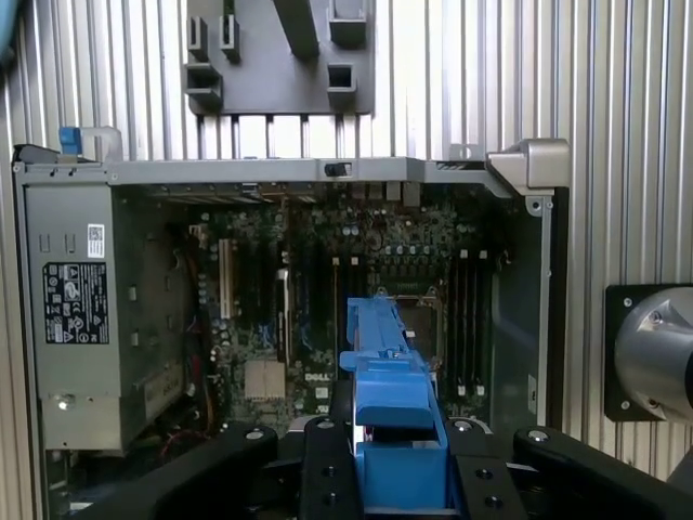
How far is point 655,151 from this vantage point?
0.475 meters

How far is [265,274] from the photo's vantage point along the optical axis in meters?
0.473

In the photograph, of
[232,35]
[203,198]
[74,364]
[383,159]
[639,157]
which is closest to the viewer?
[383,159]

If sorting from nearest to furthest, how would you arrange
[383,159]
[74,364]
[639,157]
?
1. [383,159]
2. [74,364]
3. [639,157]

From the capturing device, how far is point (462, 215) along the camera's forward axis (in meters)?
0.463

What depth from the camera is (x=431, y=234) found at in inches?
18.29

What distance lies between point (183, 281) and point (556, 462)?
417 millimetres

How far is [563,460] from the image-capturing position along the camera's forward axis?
10.0cm

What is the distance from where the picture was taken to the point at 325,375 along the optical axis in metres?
0.480

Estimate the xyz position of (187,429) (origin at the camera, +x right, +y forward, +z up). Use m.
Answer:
(-0.166, 0.448, -0.172)

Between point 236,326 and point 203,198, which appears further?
point 236,326

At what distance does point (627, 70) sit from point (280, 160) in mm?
416

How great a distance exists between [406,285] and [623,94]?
321mm

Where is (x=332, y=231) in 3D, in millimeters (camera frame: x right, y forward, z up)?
(-14, 468, 38)

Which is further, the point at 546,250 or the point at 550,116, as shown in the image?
the point at 550,116

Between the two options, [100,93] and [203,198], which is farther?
[100,93]

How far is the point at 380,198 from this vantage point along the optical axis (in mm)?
449

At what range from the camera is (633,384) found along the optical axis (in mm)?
474

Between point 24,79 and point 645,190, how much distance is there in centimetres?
71.3

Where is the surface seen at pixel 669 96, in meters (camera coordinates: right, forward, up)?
(0.359, 0.471, 0.188)

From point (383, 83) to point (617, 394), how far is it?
44.7 centimetres

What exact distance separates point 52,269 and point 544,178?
377 millimetres

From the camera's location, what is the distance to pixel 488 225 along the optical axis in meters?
0.461
